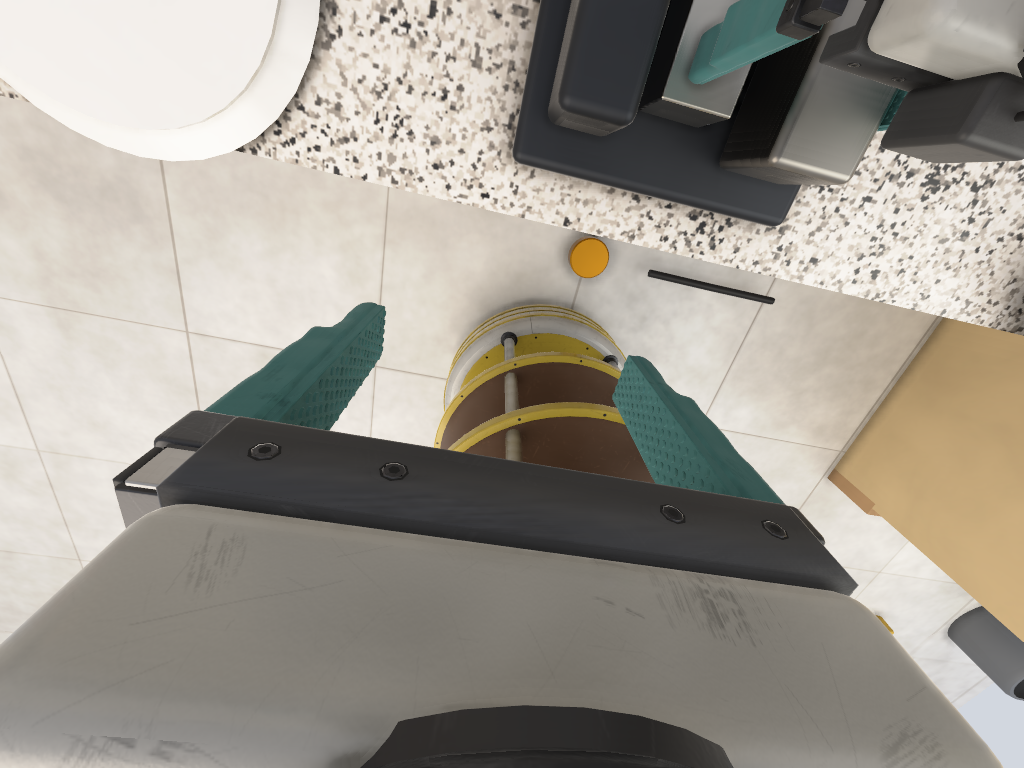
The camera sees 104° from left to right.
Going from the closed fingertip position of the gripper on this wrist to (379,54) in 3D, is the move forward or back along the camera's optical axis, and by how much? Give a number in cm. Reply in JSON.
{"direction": "forward", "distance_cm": 11.6}

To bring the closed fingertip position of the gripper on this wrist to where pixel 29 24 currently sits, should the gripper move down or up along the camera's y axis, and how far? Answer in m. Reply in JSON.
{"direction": "up", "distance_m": 0.230}

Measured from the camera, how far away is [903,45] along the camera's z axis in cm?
13.4

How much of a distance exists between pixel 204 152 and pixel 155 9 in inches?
3.30

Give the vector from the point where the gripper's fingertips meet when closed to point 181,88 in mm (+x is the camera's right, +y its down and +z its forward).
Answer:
(-235, -199, 103)

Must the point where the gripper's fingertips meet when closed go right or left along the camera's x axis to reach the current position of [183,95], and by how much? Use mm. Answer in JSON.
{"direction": "left", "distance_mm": 235}

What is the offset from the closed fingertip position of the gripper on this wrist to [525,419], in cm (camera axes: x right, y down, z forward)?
(2.6, 7.4, 49.8)

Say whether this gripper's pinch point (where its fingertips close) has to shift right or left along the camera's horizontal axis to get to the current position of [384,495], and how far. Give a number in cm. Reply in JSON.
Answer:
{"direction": "left", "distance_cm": 1.7}

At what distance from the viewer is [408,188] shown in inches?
13.48

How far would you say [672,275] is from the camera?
1.178m

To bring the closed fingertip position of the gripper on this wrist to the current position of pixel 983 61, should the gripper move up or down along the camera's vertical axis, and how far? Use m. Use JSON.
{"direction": "up", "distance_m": 0.093}

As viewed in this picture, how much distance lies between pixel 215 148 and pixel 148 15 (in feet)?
0.258

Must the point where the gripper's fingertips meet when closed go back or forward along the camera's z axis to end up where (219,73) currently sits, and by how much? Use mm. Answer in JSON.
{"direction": "forward", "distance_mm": 100}

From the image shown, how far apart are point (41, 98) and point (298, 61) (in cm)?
19.4

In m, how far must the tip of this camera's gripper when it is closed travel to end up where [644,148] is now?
0.238

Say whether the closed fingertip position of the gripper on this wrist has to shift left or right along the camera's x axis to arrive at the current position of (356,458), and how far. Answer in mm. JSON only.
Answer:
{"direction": "left", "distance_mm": 24}

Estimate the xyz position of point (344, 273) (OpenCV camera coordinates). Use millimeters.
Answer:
(-511, -337, 1221)

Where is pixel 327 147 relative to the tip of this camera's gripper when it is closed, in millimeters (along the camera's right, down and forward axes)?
(-148, -180, 142)

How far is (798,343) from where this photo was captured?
4.461 feet

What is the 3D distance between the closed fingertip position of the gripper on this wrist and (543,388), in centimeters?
73.5
